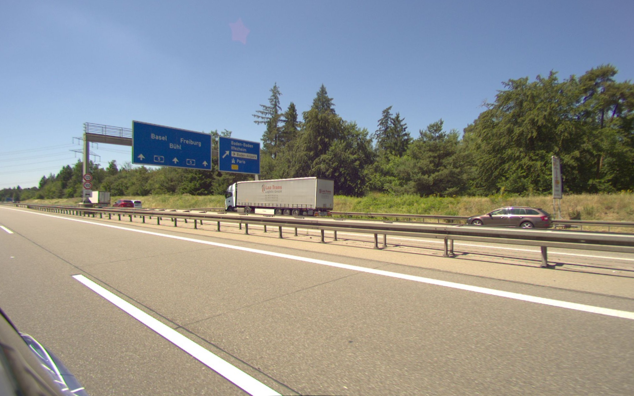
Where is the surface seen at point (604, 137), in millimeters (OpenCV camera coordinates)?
(29627, -5872, 33416)

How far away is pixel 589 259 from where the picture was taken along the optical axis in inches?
294

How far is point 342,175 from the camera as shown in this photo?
57.4 m

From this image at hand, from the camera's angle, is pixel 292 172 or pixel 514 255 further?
pixel 292 172

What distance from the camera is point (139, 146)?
1396 inches

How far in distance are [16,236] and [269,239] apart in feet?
35.8

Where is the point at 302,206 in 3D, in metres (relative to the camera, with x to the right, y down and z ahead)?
(-0.93, 0.95, 32.44)

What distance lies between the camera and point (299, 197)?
108 feet

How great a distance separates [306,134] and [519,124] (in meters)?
33.0

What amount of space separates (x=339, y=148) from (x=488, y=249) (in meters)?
46.5

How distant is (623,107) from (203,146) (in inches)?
1899

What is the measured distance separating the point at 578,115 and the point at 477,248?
38836 mm

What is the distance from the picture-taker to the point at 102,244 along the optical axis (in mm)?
10774

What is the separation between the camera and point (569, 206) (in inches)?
944

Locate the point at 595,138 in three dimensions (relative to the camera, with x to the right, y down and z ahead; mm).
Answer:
(30862, -6195, 35882)

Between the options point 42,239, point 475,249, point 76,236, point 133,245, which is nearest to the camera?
point 475,249

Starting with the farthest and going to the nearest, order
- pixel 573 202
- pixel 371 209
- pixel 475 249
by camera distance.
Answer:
1. pixel 371 209
2. pixel 573 202
3. pixel 475 249

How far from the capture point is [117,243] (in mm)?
11061

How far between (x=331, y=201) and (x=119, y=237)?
1964 cm

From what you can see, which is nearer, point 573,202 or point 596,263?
point 596,263

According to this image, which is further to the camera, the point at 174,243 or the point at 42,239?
the point at 42,239

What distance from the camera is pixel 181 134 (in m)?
39.0

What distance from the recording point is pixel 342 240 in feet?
37.8
